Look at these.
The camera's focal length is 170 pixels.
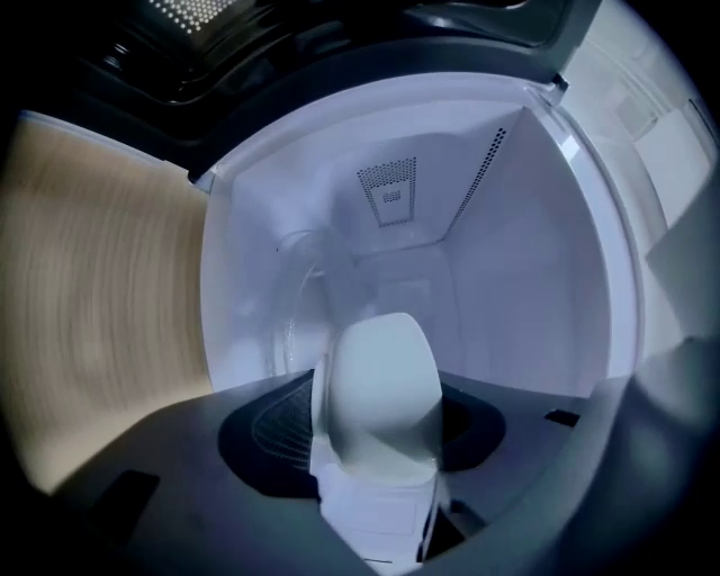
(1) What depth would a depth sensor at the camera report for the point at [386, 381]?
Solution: Somewhere near 2.6 inches.
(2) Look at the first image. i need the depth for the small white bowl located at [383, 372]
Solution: 2.7 inches from the camera.
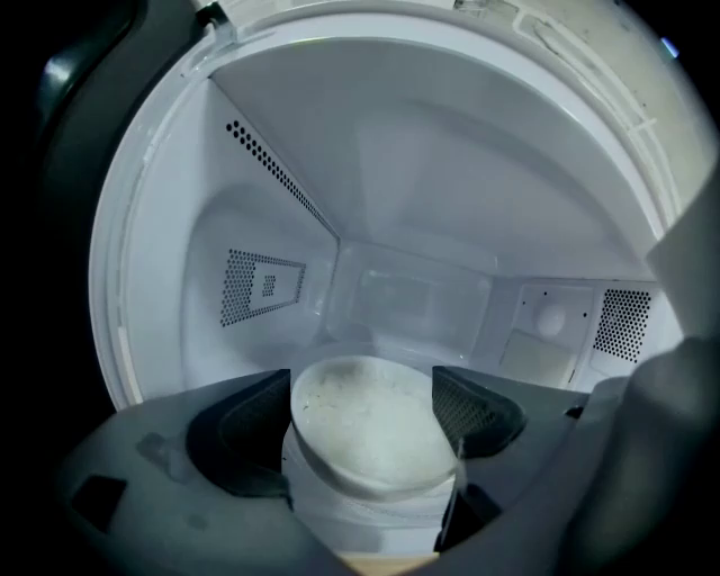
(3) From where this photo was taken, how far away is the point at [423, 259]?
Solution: Close to 10.3 inches.
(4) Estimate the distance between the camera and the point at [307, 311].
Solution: About 9.5 inches.
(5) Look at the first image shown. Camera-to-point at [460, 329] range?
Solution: Approximately 10.1 inches.
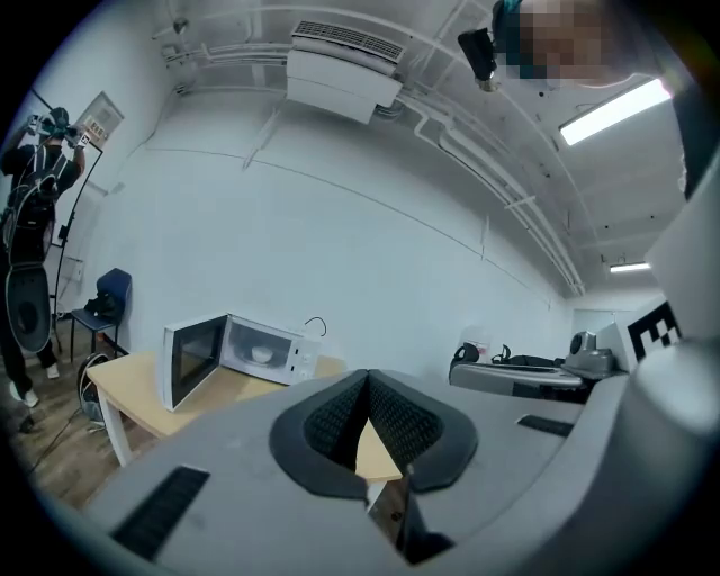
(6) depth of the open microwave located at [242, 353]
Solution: 23.4 inches or so.
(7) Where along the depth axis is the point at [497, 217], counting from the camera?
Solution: 74.6 inches, roughly.
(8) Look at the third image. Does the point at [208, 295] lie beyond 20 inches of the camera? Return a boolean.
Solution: True
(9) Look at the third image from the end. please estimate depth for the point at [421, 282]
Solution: The depth is 11.7 inches.
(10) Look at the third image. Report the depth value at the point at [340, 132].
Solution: Maybe 51.5 inches.
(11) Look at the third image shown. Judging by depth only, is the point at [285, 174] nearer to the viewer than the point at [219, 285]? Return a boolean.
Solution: False
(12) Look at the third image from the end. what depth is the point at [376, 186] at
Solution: Somewhere near 6.5 inches.
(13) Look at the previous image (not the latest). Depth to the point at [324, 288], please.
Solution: Maybe 10.5 inches.
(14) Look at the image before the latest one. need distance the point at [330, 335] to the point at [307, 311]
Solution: It comes to 2.6 inches.
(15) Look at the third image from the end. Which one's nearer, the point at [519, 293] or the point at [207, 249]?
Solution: The point at [207, 249] is the nearer one.
